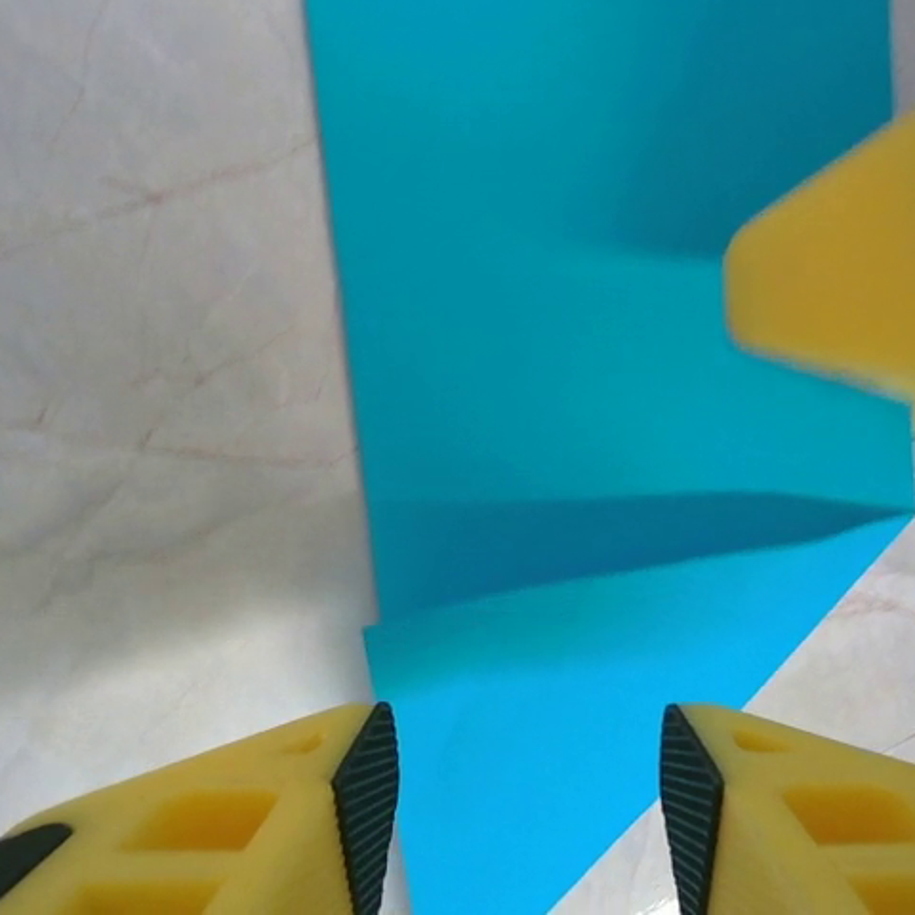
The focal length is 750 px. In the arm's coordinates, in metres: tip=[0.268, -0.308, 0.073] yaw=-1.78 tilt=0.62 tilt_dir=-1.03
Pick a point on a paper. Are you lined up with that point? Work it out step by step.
Paper: pixel (593, 477)
Where the gripper would land if lowered vertically: (394, 636)
Error right in the picture ≈ 0.042 m
Error up in the picture ≈ 0.028 m
Picture right, in the arm's axes = (cos(yaw), sin(yaw)) = (cos(-1.78), sin(-1.78)) = (-0.208, -0.978)
Picture up, in the arm's axes = (-sin(yaw), cos(yaw)) = (0.978, -0.208)
Move = error right * picture right + error up * picture up = 0.042 * (-0.208, -0.978) + 0.028 * (0.978, -0.208) = (0.019, -0.047) m
Goal = tip + move = (0.268, -0.308) + (0.019, -0.047) = (0.287, -0.355) m
Distance to move = sqrt(0.019^2 + (-0.047)^2) = 0.051 m
Lined up (within 0.02 m)? 0.051 >= 0.02, so no
